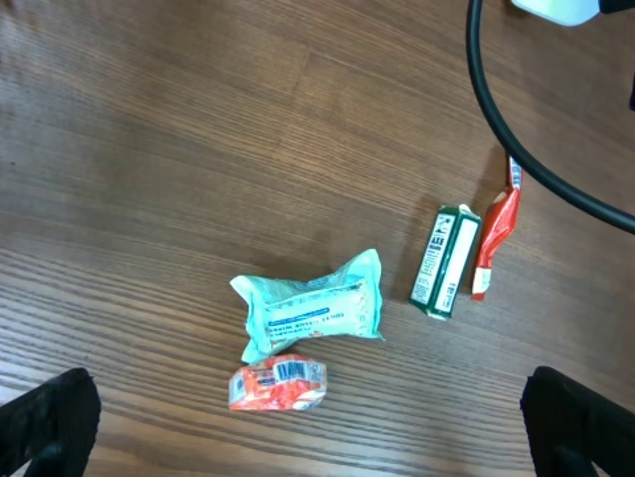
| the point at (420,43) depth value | 15.0 in |
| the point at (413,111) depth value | 15.2 in |
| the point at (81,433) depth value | 3.5 in |
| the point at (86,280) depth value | 12.8 in |
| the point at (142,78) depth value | 12.6 in |
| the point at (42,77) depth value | 11.9 in |
